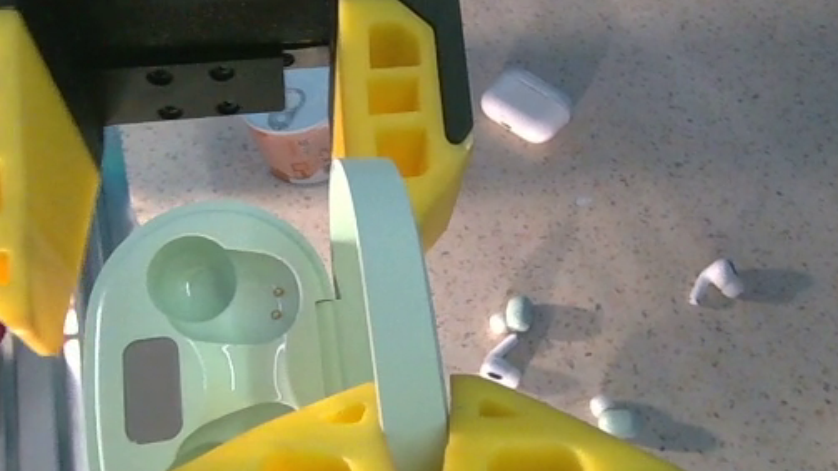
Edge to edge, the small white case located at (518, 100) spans 5.7 centimetres.
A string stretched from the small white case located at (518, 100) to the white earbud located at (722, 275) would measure 16.9 centimetres.
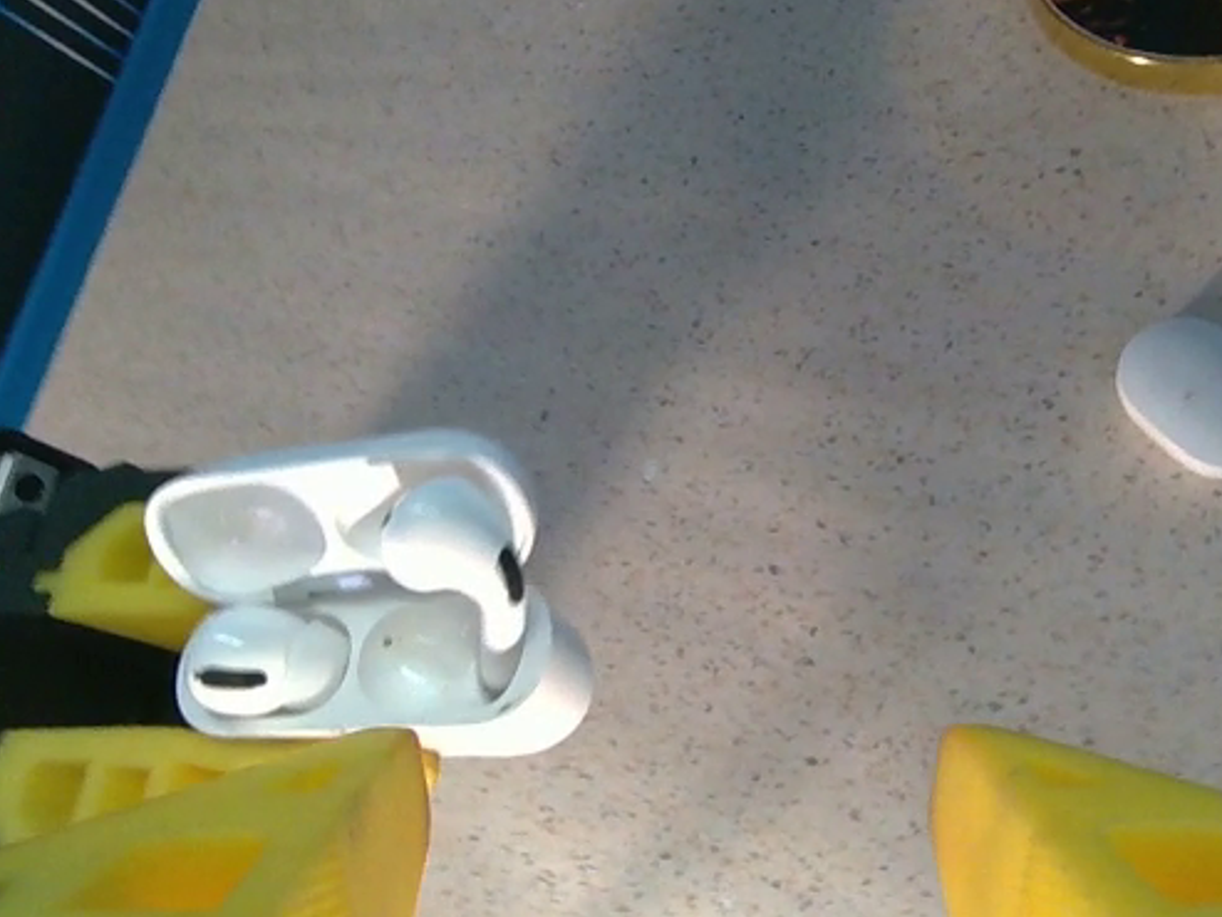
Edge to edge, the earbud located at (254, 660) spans 1.5 centimetres.
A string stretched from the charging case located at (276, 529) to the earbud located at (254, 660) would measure 1.8 centimetres.
